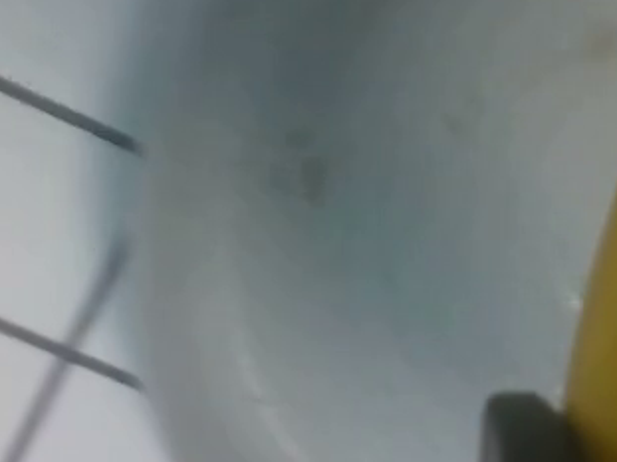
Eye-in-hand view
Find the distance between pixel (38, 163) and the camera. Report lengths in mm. 210 millimetres
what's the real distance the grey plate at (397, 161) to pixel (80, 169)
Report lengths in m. 0.055 metres
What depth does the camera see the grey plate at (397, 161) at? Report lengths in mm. 208 millimetres
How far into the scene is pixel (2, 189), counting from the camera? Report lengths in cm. 21.1 centimetres
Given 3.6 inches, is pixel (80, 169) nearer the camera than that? No
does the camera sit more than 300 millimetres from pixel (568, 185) No
